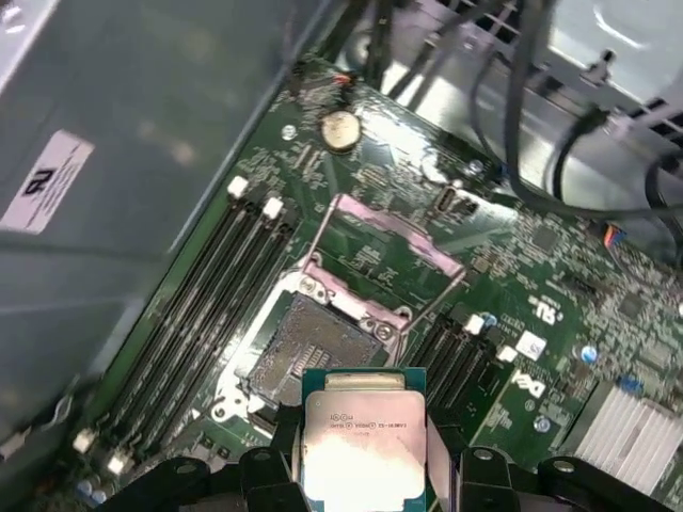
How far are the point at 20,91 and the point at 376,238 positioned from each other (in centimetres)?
16.4

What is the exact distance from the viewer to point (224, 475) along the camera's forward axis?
10.6 centimetres

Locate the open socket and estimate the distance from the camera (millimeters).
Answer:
(310, 346), 222 millimeters

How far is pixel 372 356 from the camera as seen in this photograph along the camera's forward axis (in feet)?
0.726

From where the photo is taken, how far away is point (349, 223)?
226mm

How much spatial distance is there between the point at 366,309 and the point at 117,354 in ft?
0.445

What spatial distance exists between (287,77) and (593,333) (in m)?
0.213

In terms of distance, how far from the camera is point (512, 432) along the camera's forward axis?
0.223 m

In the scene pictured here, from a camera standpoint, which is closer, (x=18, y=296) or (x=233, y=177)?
(x=18, y=296)

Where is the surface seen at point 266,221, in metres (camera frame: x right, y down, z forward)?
(-0.038, -0.021, 0.217)

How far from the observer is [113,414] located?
22.1cm

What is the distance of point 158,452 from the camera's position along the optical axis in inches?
8.70

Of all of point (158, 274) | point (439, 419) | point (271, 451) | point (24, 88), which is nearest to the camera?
point (24, 88)

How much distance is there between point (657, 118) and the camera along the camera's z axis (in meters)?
0.222

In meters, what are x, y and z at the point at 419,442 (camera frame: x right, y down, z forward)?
(0.028, 0.063, 0.148)

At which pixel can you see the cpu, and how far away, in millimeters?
(366, 440), 148 millimeters

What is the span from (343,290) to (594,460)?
15.6 centimetres

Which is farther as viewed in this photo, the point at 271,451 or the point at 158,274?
the point at 158,274

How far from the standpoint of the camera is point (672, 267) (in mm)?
233
